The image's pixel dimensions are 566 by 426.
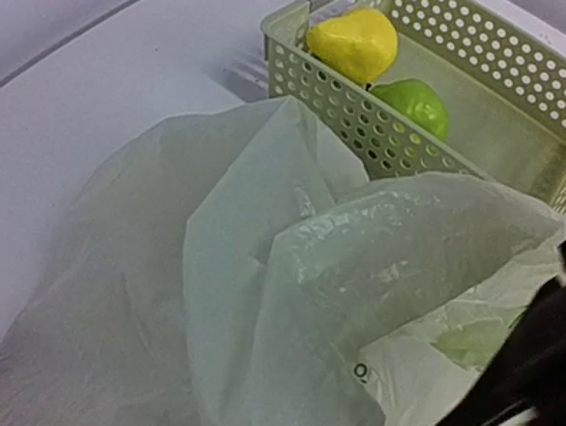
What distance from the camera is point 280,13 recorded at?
0.394 m

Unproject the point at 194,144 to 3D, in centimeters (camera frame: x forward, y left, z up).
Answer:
(40.8, 7.6, 5.8)

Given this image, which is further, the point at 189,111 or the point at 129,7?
the point at 129,7

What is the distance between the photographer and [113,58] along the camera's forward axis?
0.472m

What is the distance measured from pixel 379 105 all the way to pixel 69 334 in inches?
10.85

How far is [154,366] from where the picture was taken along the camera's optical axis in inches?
12.16

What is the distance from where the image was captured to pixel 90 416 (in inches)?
11.31

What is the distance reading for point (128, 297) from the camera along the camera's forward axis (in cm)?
33.6

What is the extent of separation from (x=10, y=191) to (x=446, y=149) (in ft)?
1.155

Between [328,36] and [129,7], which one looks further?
[129,7]

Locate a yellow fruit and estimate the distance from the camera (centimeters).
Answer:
(353, 42), 40.4 centimeters

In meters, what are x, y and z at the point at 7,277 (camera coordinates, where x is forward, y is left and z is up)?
(0.335, 0.213, -0.050)

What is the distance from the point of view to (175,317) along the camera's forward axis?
0.330m

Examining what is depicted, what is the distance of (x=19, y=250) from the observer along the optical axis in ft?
1.142

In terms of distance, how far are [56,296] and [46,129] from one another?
0.560 ft

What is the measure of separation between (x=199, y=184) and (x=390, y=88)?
17.2 cm

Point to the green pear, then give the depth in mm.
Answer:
[414, 103], 364 mm

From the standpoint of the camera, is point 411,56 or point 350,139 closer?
point 350,139

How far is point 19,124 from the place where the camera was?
418 mm
